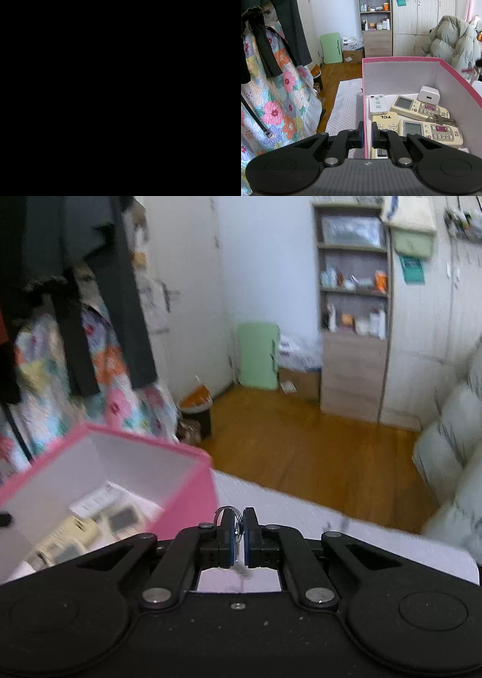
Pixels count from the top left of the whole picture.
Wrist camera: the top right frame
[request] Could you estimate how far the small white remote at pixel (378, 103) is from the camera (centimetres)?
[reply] 28.5 centimetres
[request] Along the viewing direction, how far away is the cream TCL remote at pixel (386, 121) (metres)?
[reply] 0.242 metres
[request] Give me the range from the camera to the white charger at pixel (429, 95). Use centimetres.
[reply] 26.2 centimetres
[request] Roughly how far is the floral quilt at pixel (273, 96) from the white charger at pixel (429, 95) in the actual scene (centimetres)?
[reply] 72.2 centimetres
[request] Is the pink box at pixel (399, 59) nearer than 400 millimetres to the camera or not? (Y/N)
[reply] Y
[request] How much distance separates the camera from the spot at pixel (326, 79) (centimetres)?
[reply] 186.3 centimetres
